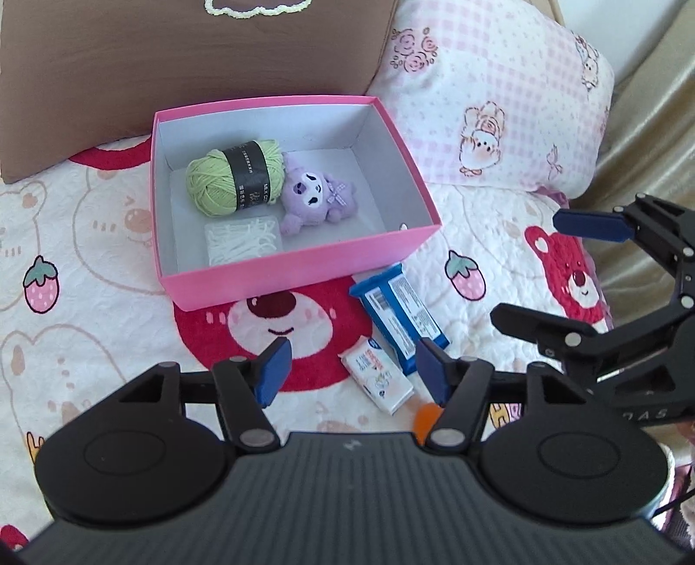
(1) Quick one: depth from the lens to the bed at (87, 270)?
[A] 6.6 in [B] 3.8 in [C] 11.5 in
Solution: C
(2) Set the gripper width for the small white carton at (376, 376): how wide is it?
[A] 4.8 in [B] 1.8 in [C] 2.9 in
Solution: B
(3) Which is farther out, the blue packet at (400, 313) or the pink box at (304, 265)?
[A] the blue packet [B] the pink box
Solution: A
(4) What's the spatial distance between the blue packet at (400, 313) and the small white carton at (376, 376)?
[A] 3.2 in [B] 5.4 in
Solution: A
